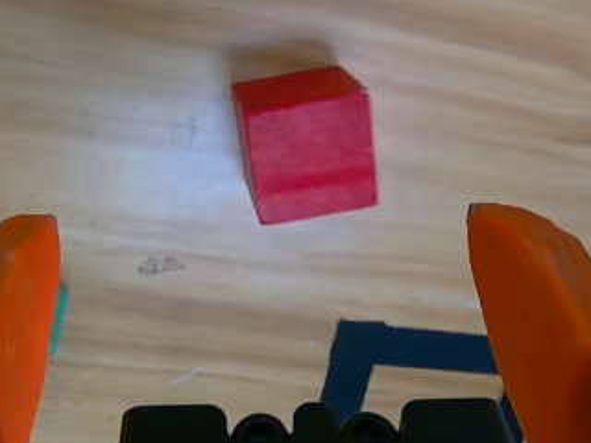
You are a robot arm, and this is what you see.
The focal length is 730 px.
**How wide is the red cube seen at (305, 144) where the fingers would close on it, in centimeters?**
Close to 4.2 centimeters.

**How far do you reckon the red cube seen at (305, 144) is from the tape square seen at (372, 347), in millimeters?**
Roughly 117 millimeters.

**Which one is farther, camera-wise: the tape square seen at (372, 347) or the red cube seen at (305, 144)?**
Farther: the tape square

